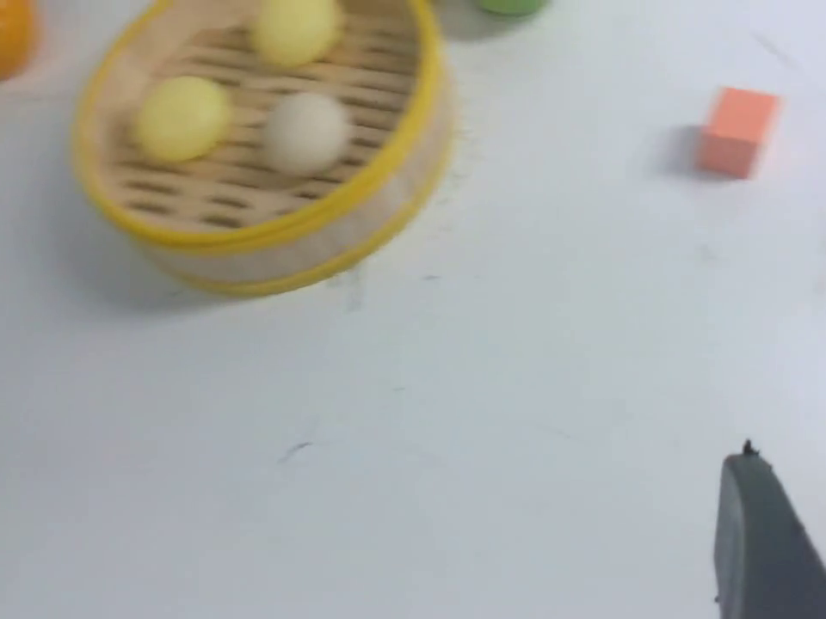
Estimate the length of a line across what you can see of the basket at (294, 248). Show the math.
Physical size ≈ 22.8 cm
Opposite edges: (70, 147), (450, 147)
Size in pixels = 450 - 70 = 380 px
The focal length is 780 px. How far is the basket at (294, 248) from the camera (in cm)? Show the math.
Depth = focal length × physical size / size in pixels = 780 × 22.8 / 380 = 46.8 cm
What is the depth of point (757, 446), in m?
0.403
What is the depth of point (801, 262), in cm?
43.6
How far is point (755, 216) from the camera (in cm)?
45.2
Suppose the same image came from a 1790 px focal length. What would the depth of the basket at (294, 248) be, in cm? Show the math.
Depth = focal length × physical size / size in pixels = 1790 × 22.8 / 380 = 107.4 cm
